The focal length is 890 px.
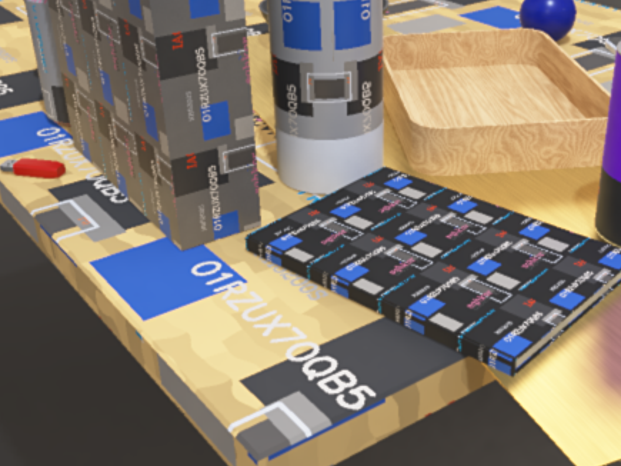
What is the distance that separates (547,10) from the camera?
0.863 metres

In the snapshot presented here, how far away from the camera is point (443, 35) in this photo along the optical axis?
81.4cm

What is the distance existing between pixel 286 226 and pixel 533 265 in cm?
15.3

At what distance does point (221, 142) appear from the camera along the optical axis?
21.17 inches

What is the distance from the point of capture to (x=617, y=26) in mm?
945

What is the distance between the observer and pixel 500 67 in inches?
32.46

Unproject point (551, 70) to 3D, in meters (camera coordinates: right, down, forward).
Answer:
(0.215, -0.144, 0.785)

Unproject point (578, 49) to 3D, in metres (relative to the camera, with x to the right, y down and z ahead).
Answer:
(0.269, -0.184, 0.880)

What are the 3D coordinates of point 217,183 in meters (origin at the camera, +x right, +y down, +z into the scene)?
(-0.056, -0.030, 0.548)

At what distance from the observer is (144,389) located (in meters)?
1.523

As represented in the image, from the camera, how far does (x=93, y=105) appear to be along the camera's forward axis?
626 millimetres

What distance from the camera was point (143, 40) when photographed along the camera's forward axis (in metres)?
0.505

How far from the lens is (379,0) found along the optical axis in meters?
0.571
